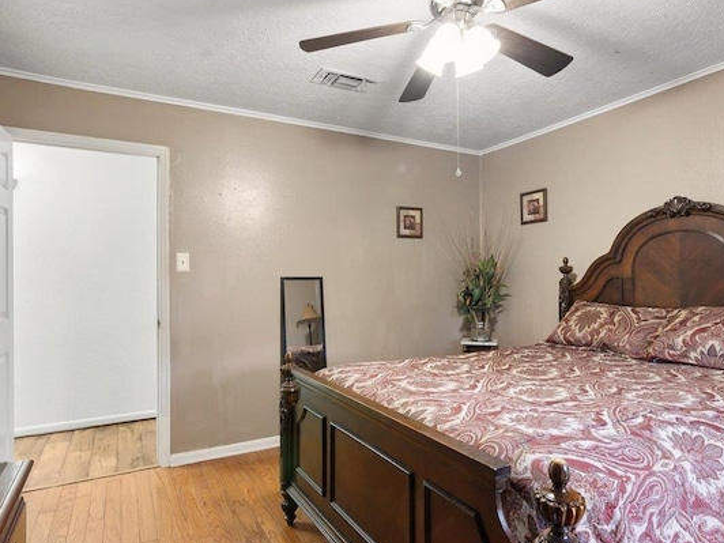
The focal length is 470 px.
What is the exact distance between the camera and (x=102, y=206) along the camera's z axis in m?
4.12

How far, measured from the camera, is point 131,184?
13.9ft

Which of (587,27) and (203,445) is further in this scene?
(203,445)

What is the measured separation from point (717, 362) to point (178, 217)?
128 inches

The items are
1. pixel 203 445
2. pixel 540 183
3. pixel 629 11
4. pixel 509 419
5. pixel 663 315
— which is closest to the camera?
pixel 509 419

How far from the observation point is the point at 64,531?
2.35 m

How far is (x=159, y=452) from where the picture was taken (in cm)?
315

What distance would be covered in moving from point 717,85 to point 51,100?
158 inches

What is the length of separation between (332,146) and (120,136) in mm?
1517

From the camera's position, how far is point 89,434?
3.84 metres

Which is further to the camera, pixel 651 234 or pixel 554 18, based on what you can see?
pixel 651 234

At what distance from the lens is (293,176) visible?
3628mm

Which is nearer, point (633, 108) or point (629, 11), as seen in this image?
point (629, 11)

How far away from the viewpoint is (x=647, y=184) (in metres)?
3.15

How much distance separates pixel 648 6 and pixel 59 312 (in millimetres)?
4498

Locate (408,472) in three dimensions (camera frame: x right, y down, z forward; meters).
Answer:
(0.15, 0.64, 1.49)

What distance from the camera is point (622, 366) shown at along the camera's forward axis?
7.76ft

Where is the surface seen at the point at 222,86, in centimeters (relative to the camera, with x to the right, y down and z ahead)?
(-89, -118, 301)

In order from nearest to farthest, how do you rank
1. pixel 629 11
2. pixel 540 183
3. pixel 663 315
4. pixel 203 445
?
pixel 629 11 → pixel 663 315 → pixel 203 445 → pixel 540 183

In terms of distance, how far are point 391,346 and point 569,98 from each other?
2326 millimetres

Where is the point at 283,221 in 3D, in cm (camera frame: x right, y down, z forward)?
(-59, -38, 359)

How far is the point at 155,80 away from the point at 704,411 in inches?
127

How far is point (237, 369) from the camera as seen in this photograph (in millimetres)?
3405
